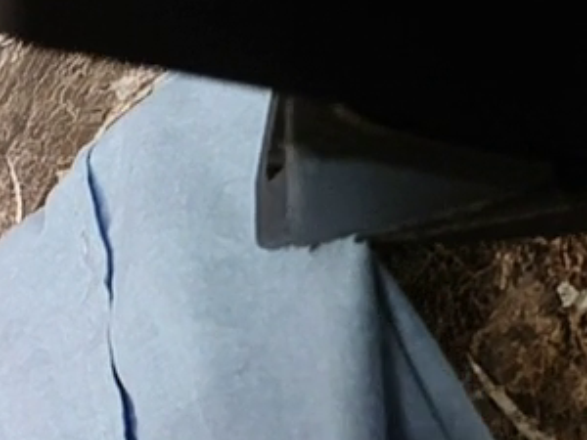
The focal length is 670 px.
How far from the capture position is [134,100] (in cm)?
28.0

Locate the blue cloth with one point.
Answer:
[251, 425]

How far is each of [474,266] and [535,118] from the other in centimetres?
14.2

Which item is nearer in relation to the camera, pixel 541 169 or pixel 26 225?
pixel 541 169

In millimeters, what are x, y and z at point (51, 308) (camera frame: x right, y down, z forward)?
(-101, 38, 269)

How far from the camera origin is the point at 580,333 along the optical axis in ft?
0.510

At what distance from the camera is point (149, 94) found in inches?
10.04

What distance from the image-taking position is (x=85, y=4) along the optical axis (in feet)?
0.100

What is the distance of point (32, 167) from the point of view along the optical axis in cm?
31.9

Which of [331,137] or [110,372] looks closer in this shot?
[331,137]

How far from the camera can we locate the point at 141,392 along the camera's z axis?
0.219 m

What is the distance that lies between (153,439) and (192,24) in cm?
20.1

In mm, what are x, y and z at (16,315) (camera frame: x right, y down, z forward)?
(-125, 45, 285)

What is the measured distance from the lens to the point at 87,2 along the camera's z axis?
0.100 ft

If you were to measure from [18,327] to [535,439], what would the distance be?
0.222 meters

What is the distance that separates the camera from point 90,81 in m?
0.306

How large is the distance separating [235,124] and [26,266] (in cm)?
14.0
